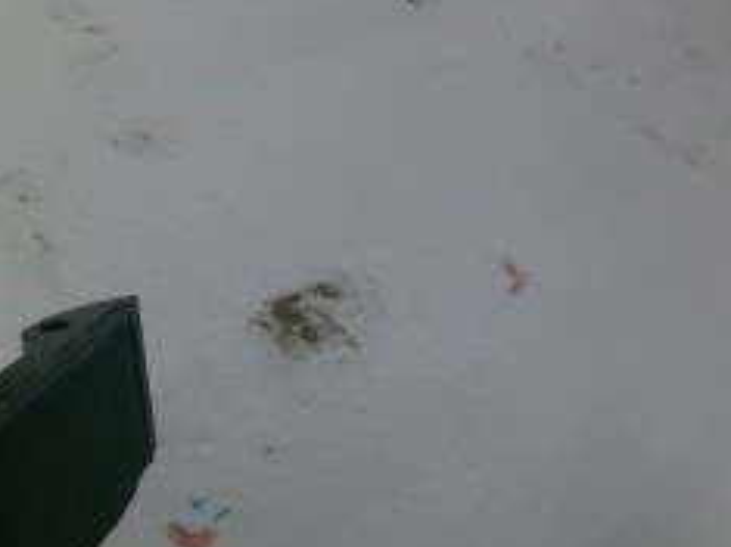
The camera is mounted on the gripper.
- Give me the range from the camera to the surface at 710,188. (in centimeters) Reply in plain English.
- I'd estimate 21.6 cm.
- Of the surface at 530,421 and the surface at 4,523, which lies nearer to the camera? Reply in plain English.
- The surface at 4,523 is closer.
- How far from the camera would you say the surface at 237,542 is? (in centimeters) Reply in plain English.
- Somewhere near 12.5 cm.
